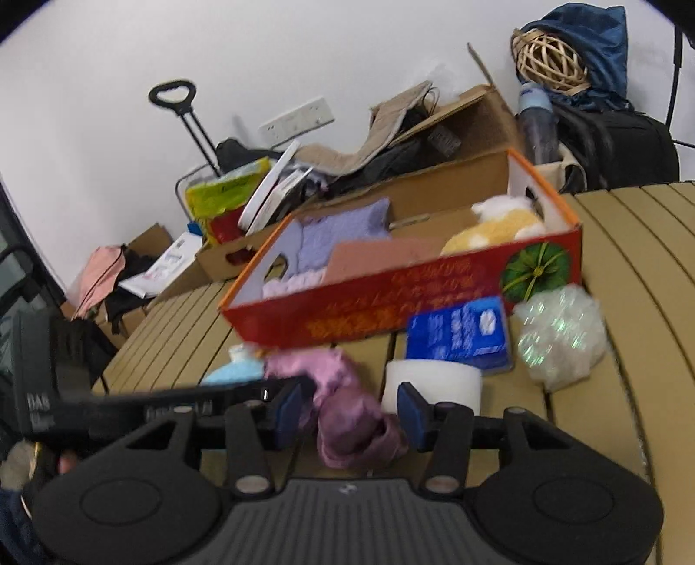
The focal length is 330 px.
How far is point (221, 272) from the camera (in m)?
0.568
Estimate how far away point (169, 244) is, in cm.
138.4
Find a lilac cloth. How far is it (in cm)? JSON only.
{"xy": [365, 222], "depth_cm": 40.2}
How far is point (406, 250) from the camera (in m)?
0.296
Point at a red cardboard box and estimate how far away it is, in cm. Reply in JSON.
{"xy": [430, 203], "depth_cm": 41.2}
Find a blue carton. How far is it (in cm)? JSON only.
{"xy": [469, 334], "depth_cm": 21.1}
